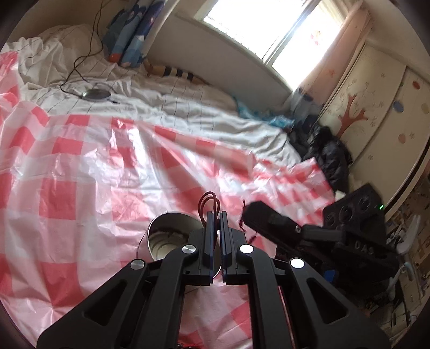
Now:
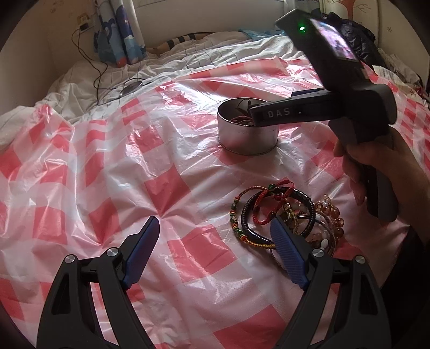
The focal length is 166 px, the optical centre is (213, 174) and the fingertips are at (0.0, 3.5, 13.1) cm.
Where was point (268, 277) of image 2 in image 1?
out of view
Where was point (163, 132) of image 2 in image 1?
[80, 202]
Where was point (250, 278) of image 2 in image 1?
out of view
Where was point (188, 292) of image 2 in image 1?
out of view
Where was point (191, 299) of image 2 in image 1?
out of view
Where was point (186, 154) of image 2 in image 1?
[93, 259]
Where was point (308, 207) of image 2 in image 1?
out of view
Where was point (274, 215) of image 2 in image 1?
out of view
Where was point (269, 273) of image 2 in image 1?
out of view
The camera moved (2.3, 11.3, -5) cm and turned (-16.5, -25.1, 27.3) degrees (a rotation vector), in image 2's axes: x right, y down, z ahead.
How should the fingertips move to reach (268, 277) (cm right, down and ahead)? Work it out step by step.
Same point in image 1: out of view, so can't triangulate
Depth by eye ≈ 12.4 cm
Right of the camera ≈ 5.0 cm
Down from the camera ≈ 9.4 cm
Offset = (right, down, depth) - fingertips = (5.0, 9.4, 12.4) - (0.0, 3.5, 13.1) = (5.0, 5.9, -0.7) cm
Between the fingers? no
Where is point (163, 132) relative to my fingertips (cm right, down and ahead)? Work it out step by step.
Same point in image 1: (80, 202)
Lens distortion: too large to triangulate
Depth by eye ≈ 27.8 cm
Right of the camera ≈ -8.9 cm
Down from the camera ≈ -7.4 cm
Offset = (right, down, depth) - fingertips = (-8.9, -7.4, 27.8) - (0.0, 3.5, 13.1) = (-8.9, -10.9, 14.7) cm
Between the fingers? no
